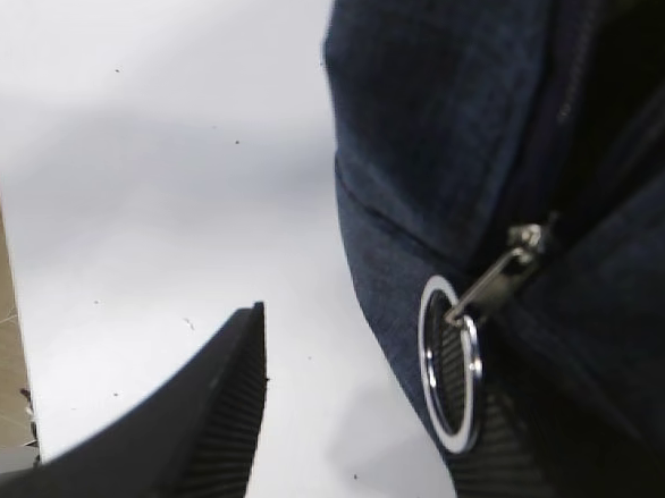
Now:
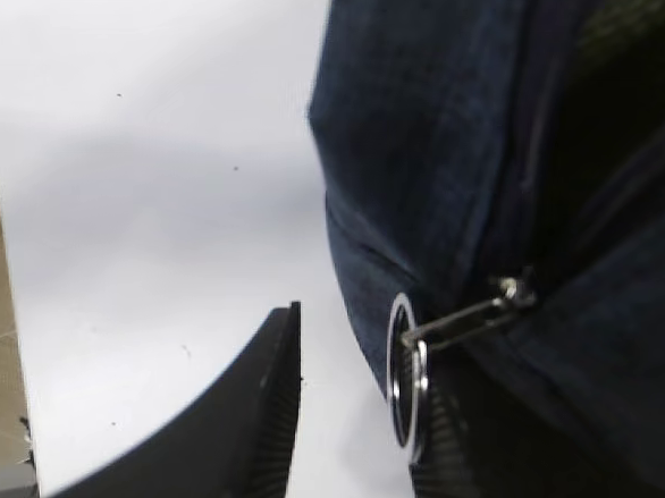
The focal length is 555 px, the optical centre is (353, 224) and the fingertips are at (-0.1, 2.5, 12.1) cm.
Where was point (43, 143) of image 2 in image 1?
[41, 122]
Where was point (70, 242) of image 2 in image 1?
[69, 218]
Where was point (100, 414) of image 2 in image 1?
[101, 385]
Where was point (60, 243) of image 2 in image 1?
[59, 220]
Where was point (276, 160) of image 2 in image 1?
[280, 132]
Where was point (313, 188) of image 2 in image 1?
[321, 157]
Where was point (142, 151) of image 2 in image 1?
[141, 126]
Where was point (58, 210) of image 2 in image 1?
[56, 188]
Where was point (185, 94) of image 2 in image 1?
[185, 68]
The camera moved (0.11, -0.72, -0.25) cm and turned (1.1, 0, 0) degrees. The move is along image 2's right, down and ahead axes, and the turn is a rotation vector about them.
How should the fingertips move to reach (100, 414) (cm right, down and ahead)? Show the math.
Same point in image 1: (101, 385)
Lens distortion: small
Corrected for the turn = (101, 385) rotated by (-1.1, 0, 0) degrees = (100, 397)
Parallax in y = 397 − 414 = -17 px
Pixels from centre = 397 − 224 = 173 px
Depth = (focal length × move down − pixels from centre × move ahead) / parallax = (555 × (-0.72) − 173 × (-0.25)) / (-17) = (-399.6 − (-43.25)) / (-17) = -356.35 / (-17) = 21.0 cm
Right of the camera = (x − centre x) × depth / focal length = (100 − 353) × 21.0 / 555 = -9.6 cm
Down from the camera = (y − centre y) × depth / focal length = (414 − 224) × 21.0 / 555 = 7.2 cm
Offset = (right, down, depth) − fingertips = (-9.6, 7.2, 21.0) − (-0.1, 2.5, 12.1) = (-9.5, 4.7, 8.9) cm
Between the fingers? no
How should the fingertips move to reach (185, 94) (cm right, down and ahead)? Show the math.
Same point in image 1: (185, 68)
Lens distortion: small
Corrected for the turn = (185, 68) rotated by (-1.1, 0, 0) degrees = (186, 79)
Parallax in y = 79 − 94 = -15 px
Pixels from centre = 79 − 224 = -145 px
Depth = (focal length × move down − pixels from centre × move ahead) / parallax = (555 × (-0.72) − (-145) × (-0.25)) / (-15) = (-399.6 − 36.25) / (-15) = -435.85 / (-15) = 29.1 cm
Right of the camera = (x − centre x) × depth / focal length = (185 − 353) × 29.1 / 555 = -8.8 cm
Down from the camera = (y − centre y) × depth / focal length = (94 − 224) × 29.1 / 555 = -6.8 cm
Offset = (right, down, depth) − fingertips = (-8.8, -6.8, 29.1) − (-0.1, 2.5, 12.1) = (-8.7, -9.3, 17.0) cm
Between the fingers? no
